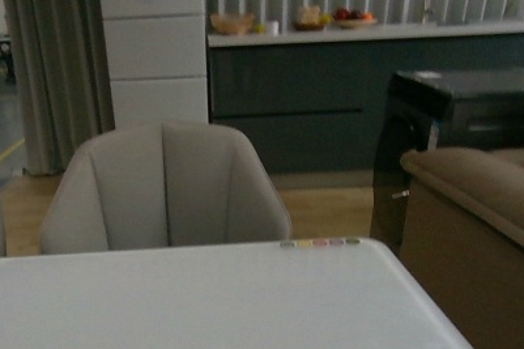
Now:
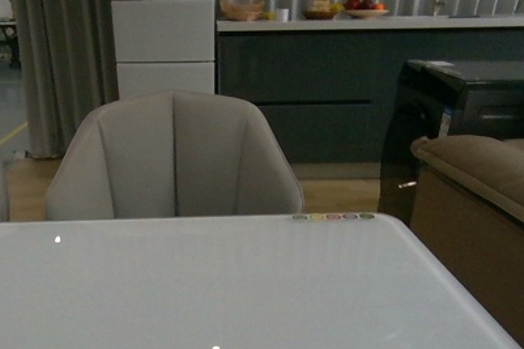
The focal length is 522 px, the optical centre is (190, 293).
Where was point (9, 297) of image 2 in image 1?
[6, 335]
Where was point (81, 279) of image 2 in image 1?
[75, 314]
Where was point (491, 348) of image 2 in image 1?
out of view
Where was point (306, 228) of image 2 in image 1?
[294, 254]
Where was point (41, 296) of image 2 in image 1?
[36, 333]
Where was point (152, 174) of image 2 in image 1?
[143, 203]
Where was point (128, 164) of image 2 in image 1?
[120, 193]
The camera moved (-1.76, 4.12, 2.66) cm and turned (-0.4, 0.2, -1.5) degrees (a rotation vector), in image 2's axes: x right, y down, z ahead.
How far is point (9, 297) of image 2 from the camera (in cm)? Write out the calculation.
In image 1: (6, 335)
Lens distortion: small
With the camera's turn undone = (6, 335) rotated by (0.4, -0.2, 1.5) degrees = (3, 327)
Shift in y = 327 - 297 = 30 px
Pixels from centre = 327 - 293 = 34 px
Depth = (focal length × move down - pixels from centre × move ahead) / shift = (522 × 4.12 - 34 × 2.66) / 30 = (2150.64 - 90.44) / 30 = 2060.2 / 30 = 68.7 cm
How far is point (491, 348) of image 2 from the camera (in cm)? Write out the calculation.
In image 1: out of view, so can't triangulate
Depth by eye ≈ 56.2 cm
